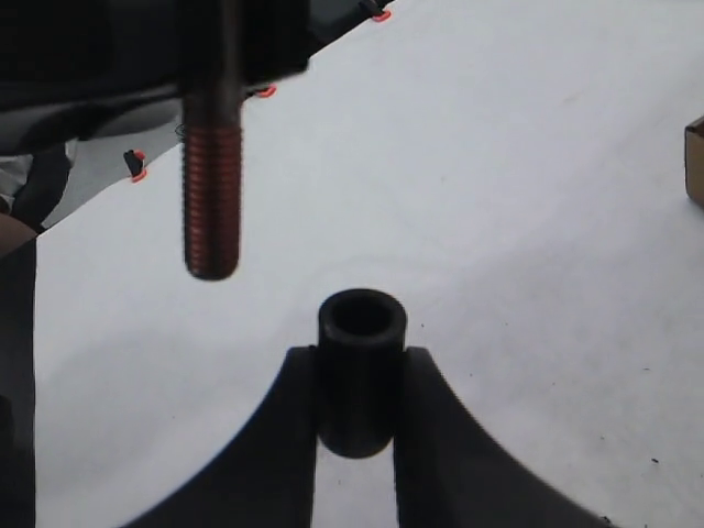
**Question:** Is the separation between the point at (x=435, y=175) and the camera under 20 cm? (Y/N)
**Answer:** N

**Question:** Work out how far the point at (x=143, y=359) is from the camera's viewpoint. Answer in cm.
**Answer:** 39.8 cm from the camera.

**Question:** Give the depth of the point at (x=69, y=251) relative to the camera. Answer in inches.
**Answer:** That's 21.7 in.

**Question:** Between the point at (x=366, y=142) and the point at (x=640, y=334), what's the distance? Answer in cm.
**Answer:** I get 27.3 cm.

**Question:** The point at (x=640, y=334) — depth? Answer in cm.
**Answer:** About 26.3 cm from the camera.

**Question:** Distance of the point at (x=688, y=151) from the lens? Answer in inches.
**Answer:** It's roughly 11.0 in from the lens.

